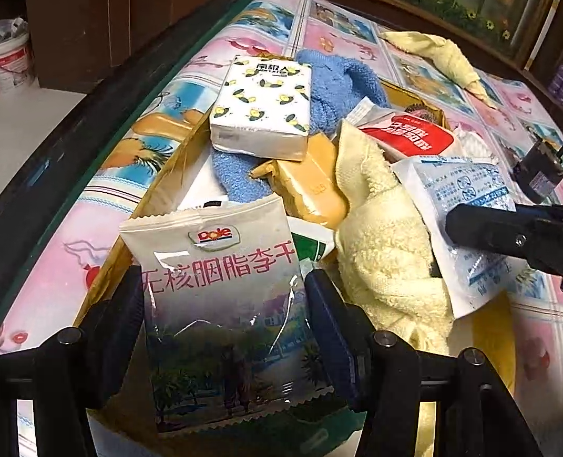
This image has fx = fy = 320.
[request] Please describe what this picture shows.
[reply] Black gripper fingers are positioned around a snack bag in a yellow-edged container of assorted packets and cloths, which rests on a surface with a colourful fruit pattern.
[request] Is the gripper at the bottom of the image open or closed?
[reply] Open, with its fingers apart.
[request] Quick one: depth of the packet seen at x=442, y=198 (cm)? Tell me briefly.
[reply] The packet seen at x=442, y=198 is at a depth of 14.5cm.
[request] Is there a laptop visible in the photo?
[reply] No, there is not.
